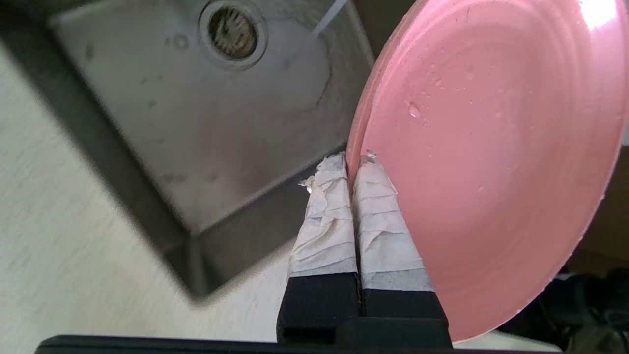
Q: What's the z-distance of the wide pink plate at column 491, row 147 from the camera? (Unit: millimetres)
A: around 189 millimetres
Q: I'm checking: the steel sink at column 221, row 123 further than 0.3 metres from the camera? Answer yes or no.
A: yes
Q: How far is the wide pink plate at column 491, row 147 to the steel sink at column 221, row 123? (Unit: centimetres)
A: around 46.4 centimetres
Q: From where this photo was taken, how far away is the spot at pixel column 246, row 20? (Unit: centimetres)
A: around 56.1 centimetres
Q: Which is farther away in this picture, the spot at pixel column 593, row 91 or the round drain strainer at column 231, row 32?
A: the round drain strainer at column 231, row 32
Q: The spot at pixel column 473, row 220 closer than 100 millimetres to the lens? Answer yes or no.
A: no
